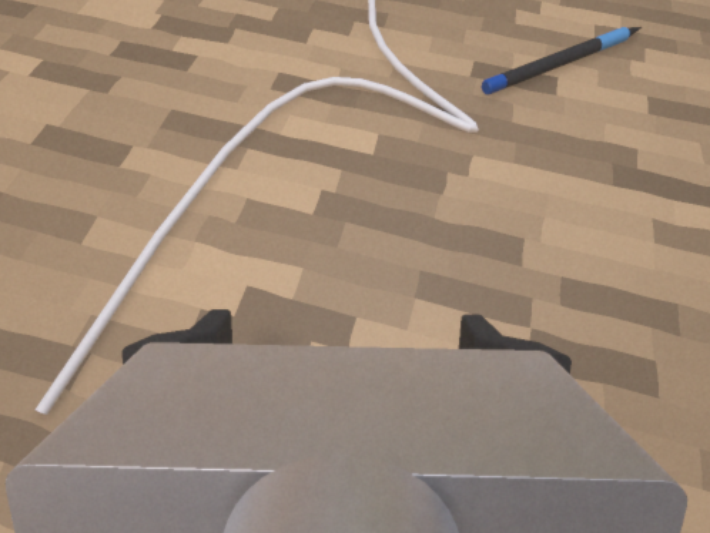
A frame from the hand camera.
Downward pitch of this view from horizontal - 60°
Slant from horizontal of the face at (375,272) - 0°
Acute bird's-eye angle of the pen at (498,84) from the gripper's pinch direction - 30°
